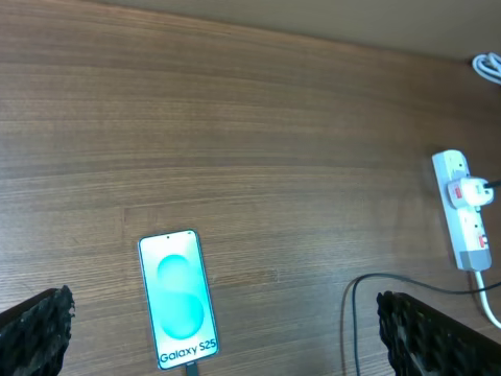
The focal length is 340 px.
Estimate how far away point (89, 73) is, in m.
0.421
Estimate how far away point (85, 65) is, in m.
0.422
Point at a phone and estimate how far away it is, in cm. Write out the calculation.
Location: (169, 251)
Edges: (148, 304), (209, 294)
Size in the image = sqrt((209 - 148)**2 + (304 - 294)**2) = 62 px
Actual size ~ 6.9 cm
Depth = focal length * actual size / size in the image = 340 * 6.9 / 62 = 37.8 cm
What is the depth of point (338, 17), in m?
0.535
